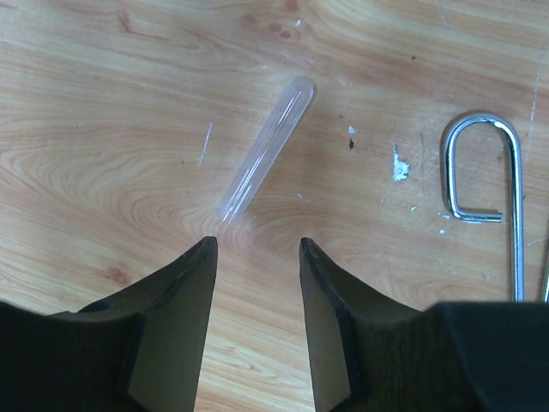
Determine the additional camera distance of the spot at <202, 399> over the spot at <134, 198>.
0.043 m.
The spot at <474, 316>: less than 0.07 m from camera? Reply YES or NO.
YES.
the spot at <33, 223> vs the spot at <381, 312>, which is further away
The spot at <33, 223>.
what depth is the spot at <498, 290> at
0.163 m.
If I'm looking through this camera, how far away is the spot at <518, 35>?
0.128 m.
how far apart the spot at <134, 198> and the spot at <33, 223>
0.075 m.
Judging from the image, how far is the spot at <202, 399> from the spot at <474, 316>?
0.240 m.
